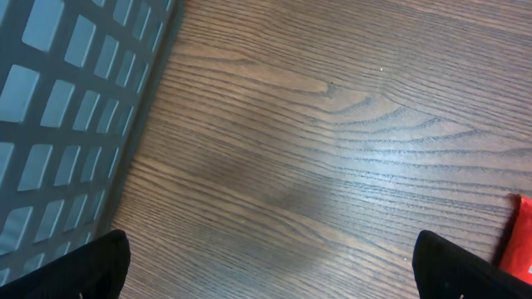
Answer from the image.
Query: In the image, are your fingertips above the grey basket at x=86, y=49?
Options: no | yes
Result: no
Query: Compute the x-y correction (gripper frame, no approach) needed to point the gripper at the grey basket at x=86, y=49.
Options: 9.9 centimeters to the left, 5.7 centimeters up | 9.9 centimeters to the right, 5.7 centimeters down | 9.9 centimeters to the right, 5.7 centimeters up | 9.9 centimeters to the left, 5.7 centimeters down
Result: 9.9 centimeters to the left, 5.7 centimeters up
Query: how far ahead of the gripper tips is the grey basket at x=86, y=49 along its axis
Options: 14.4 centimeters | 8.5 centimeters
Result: 8.5 centimeters
